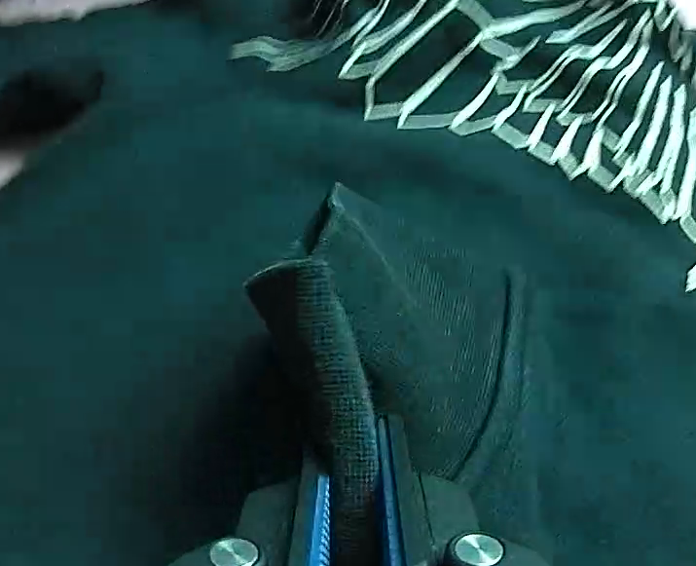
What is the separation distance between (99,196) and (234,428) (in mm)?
106

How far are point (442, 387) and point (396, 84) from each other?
4.79 inches

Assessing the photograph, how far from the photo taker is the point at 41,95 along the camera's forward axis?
0.252m

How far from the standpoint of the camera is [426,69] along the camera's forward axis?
0.205m

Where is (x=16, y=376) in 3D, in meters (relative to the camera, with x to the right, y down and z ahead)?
(-0.096, 0.027, 0.151)

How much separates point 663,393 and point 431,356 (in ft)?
0.205

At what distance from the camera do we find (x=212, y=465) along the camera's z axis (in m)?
0.133

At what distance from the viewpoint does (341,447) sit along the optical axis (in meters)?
0.100

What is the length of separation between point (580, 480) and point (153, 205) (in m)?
0.151

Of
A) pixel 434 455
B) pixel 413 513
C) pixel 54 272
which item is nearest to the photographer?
pixel 413 513

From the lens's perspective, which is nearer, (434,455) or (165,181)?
(434,455)

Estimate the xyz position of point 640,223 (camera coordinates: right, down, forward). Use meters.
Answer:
(0.090, -0.018, 0.167)

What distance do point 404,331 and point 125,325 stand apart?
0.079 m

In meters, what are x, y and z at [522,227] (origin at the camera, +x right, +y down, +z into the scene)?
(0.050, -0.016, 0.166)

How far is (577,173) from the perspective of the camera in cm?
17.8

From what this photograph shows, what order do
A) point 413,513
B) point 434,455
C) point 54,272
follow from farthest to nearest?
point 54,272
point 434,455
point 413,513

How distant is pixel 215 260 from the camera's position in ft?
0.545

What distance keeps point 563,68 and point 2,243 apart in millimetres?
214

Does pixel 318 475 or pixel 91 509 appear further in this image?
pixel 91 509

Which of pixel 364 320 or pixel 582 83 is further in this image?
pixel 582 83

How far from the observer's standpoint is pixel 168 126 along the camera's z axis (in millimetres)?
213

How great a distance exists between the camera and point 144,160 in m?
0.203

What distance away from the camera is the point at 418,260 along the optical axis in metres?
0.149
